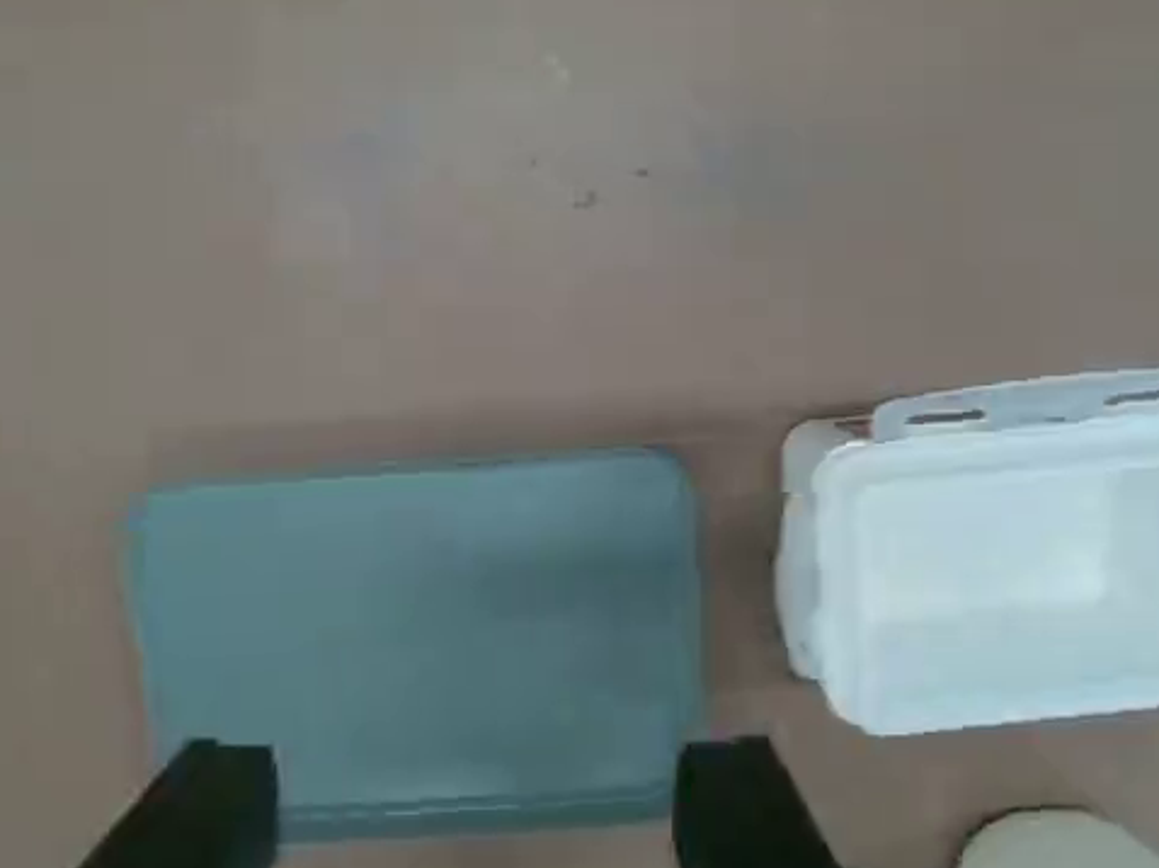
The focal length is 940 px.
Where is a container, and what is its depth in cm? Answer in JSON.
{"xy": [1060, 544], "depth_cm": 57.6}
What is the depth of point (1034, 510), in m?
0.572
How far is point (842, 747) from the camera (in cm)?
61.2
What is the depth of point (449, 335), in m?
0.561
